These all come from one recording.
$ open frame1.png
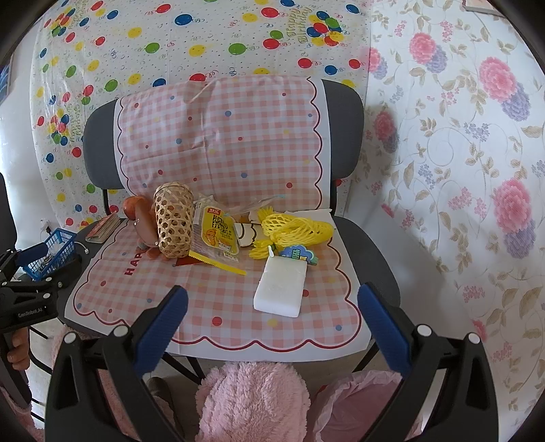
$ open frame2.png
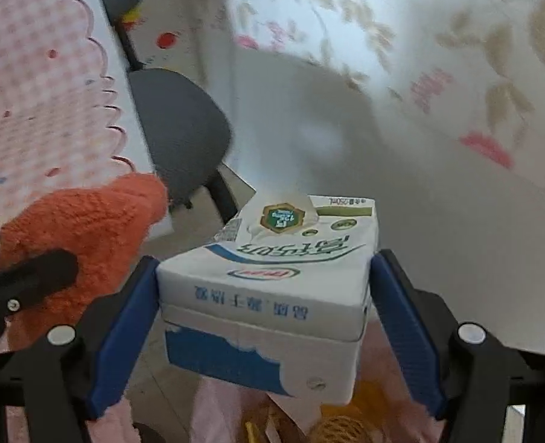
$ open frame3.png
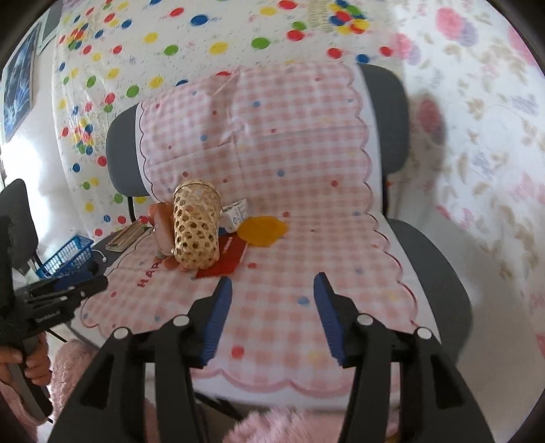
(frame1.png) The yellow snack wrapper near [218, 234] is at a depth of 40.2 cm.
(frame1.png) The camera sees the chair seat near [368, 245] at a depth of 42.8 cm.
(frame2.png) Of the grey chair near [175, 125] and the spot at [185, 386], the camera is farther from the spot at [185, 386].
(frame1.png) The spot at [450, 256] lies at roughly 39.0 cm from the camera.
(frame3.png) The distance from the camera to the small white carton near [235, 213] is 40.4 cm.
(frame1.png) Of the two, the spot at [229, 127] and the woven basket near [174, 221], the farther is the spot at [229, 127].
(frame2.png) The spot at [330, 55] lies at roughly 50.7 cm from the camera.
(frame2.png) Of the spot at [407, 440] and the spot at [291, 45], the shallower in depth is the spot at [407, 440].
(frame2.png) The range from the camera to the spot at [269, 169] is 85.7 cm.
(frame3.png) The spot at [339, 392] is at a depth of 15.9 cm.
